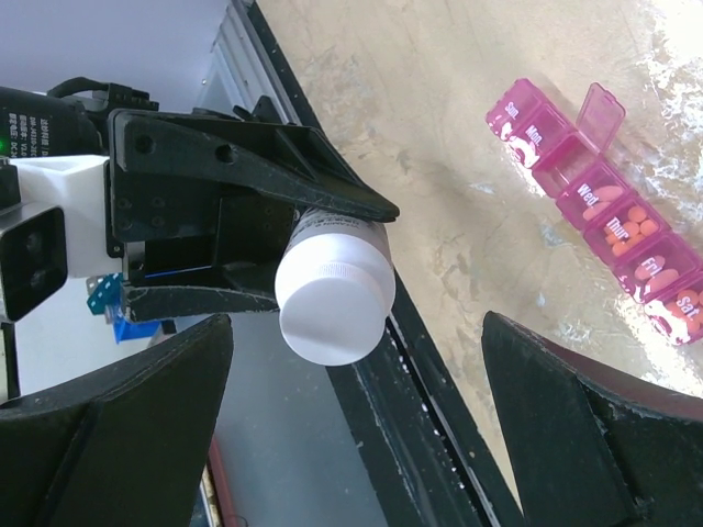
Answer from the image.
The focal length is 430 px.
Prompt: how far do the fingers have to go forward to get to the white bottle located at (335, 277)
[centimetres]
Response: approx. 1.4 centimetres

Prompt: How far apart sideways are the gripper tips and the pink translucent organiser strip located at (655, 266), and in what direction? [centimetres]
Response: 17.3 centimetres right

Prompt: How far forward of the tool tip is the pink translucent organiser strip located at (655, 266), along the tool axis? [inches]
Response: approx. 3.1 inches

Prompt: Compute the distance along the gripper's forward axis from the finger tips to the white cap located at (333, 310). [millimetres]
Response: approx. 7 millimetres

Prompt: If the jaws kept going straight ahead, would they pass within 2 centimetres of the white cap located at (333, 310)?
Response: yes

